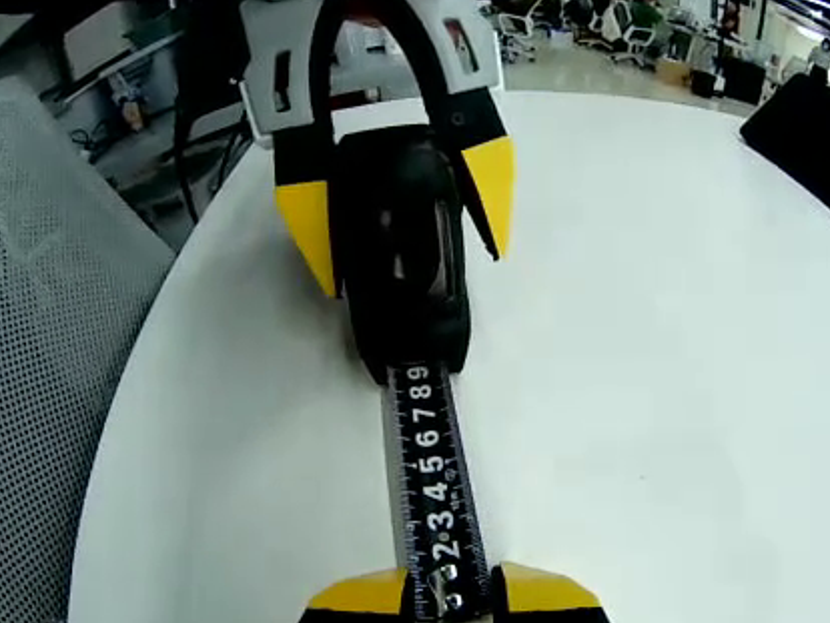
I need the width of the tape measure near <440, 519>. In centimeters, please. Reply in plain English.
The physical width of the tape measure near <440, 519> comes out to 2.2 cm.
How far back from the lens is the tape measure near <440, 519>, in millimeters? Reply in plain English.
From the viewpoint of this photo, the tape measure near <440, 519> is 124 mm away.
